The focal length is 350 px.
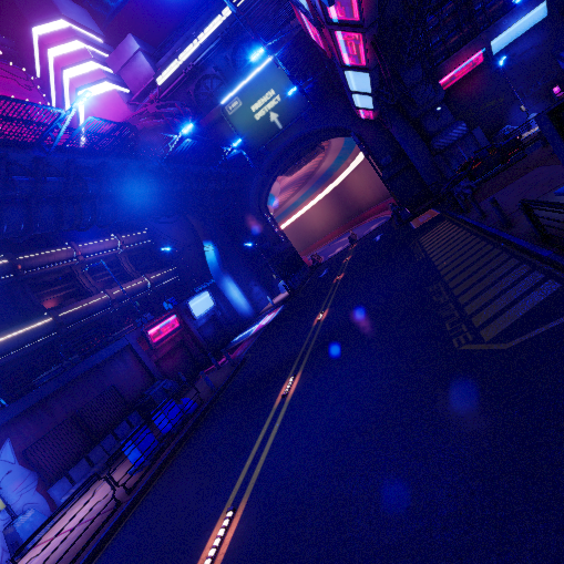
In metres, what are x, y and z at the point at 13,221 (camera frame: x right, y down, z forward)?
(-10.75, -2.49, 14.78)

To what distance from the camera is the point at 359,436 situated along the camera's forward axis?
669cm

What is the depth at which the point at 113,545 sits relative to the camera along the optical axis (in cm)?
945

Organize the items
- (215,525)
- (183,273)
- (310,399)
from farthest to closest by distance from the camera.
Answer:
(183,273)
(310,399)
(215,525)

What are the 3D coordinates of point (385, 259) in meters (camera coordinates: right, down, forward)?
(5.83, -1.27, 19.60)

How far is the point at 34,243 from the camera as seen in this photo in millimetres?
28003

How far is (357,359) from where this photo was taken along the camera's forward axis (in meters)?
9.87

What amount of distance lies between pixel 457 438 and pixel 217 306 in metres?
27.7

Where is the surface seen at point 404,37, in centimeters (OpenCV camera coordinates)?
(776, -1541, 2121)

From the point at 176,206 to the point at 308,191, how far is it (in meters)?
43.6

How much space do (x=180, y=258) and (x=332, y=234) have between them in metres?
37.1

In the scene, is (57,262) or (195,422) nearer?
(195,422)

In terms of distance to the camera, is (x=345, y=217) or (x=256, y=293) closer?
(x=256, y=293)

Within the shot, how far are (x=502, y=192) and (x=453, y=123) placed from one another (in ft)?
51.0

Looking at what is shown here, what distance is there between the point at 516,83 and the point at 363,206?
29.4 m

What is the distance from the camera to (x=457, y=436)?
5133 mm

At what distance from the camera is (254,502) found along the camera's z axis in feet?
23.1

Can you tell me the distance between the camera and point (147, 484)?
11513 mm

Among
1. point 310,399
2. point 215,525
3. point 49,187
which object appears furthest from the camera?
point 49,187

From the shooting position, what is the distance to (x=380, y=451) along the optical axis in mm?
5933

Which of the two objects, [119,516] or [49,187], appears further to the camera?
[49,187]

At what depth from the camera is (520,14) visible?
2591cm

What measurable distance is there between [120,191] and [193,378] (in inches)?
513
